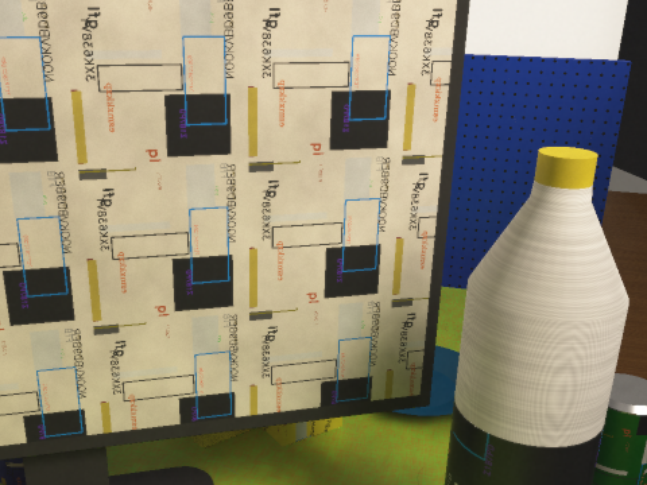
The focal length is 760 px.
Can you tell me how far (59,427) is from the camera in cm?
49.2

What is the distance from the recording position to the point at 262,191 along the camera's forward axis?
48.1cm

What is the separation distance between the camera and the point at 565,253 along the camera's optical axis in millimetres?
405

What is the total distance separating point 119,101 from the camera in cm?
43.9

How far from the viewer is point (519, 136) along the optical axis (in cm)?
110.3

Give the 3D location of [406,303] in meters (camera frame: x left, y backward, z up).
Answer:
(-0.058, -0.538, -0.043)

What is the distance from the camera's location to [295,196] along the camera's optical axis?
0.488 metres

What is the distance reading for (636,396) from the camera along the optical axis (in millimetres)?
524

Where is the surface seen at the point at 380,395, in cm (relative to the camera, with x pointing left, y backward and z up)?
(-4.2, -55.8, -11.3)

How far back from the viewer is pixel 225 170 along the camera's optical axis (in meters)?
0.470
